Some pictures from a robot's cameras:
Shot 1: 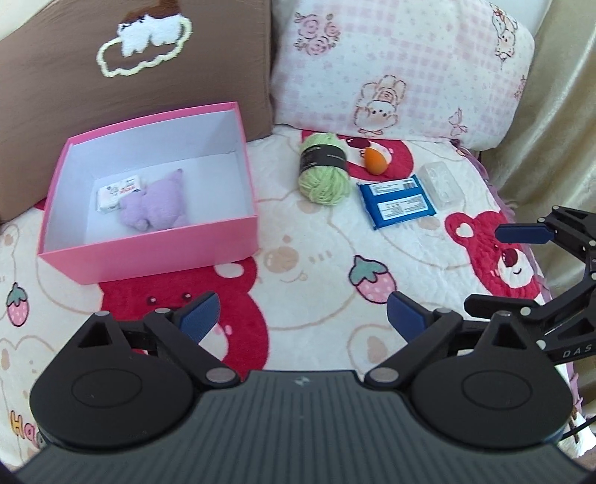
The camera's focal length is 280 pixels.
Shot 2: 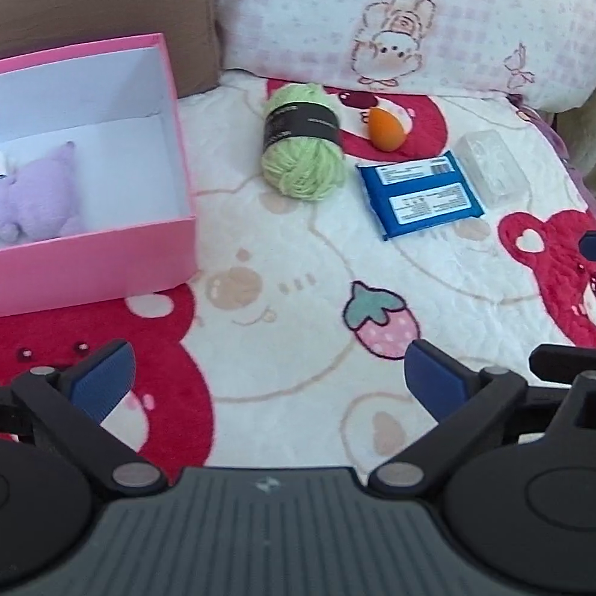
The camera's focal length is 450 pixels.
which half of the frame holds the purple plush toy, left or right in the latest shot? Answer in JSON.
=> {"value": "left"}
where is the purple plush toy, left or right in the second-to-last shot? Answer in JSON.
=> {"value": "left"}
